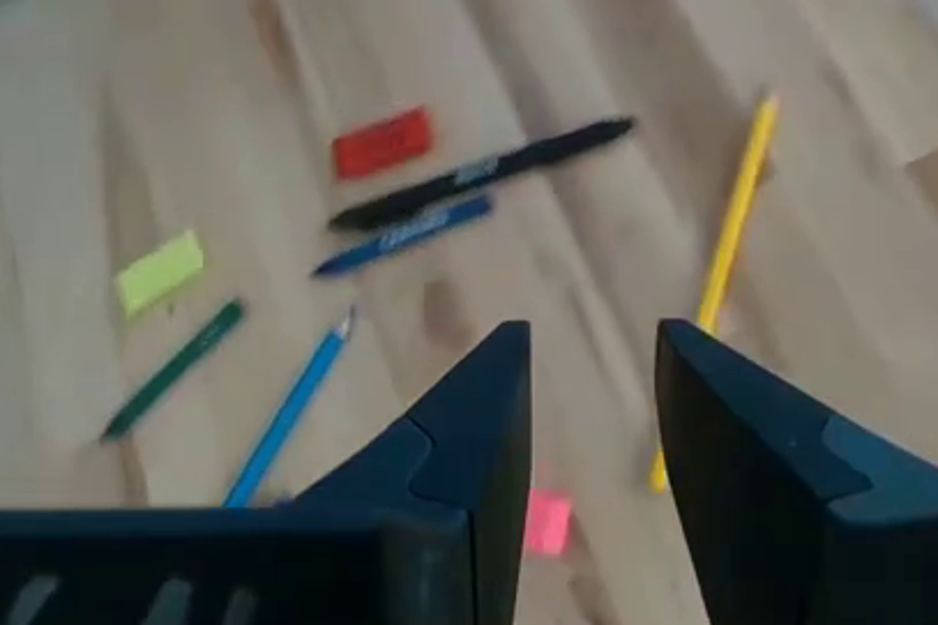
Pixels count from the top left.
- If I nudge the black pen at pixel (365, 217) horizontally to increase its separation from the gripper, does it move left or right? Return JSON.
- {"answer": "left"}
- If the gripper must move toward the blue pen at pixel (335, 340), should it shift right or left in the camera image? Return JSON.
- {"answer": "left"}
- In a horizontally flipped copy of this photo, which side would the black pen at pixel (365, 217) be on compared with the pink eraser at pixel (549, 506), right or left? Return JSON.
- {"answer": "right"}
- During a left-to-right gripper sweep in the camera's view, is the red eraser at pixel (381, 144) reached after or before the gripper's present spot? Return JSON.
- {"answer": "before"}
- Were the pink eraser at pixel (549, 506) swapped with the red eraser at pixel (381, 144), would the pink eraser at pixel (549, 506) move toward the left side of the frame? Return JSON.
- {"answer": "yes"}
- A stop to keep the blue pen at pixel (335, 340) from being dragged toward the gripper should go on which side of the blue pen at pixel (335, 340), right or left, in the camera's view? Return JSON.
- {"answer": "right"}
